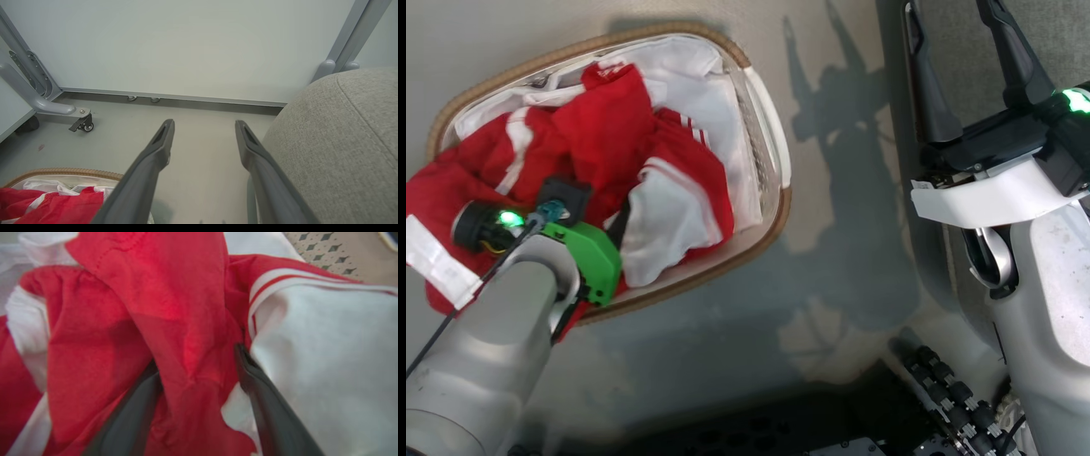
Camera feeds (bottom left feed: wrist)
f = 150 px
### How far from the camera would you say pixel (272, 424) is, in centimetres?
7.9 cm

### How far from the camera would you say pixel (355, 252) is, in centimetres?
12.5 cm

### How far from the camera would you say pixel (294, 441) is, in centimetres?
7.2 cm

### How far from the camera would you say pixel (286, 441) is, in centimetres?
7.3 cm

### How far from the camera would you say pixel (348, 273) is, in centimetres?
13.8 cm

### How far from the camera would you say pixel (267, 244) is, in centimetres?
16.2 cm

